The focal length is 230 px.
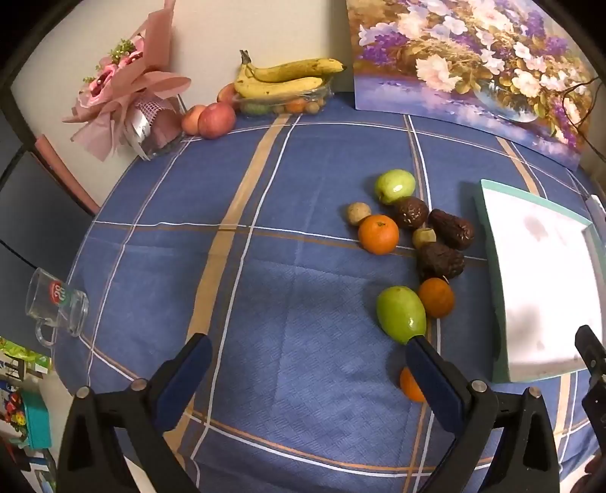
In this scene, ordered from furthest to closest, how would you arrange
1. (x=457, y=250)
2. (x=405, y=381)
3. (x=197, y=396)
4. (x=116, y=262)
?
1. (x=116, y=262)
2. (x=457, y=250)
3. (x=197, y=396)
4. (x=405, y=381)

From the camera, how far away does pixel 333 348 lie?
0.191 metres

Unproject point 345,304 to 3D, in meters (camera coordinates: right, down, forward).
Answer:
(0.035, 0.034, 0.206)

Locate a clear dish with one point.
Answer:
(284, 103)

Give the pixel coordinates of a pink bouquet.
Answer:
[129, 95]

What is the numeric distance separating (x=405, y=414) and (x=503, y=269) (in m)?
0.184

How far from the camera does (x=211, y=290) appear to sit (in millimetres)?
232

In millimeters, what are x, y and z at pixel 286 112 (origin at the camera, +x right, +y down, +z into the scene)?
(-40, -296, 377)

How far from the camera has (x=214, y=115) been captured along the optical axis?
13.24 inches

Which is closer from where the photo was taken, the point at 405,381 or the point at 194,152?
the point at 405,381

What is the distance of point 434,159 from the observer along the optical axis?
0.268 meters

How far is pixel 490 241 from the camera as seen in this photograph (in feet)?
0.609

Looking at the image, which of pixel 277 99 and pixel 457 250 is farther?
pixel 277 99

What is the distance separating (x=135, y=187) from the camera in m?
0.364

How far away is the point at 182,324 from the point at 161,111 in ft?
1.254

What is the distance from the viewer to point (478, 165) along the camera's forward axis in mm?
255

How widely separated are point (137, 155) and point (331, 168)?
53.1 centimetres

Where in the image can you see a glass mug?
(57, 303)

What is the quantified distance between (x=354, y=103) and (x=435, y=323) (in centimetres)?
41.6

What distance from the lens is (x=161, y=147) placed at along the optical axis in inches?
15.31
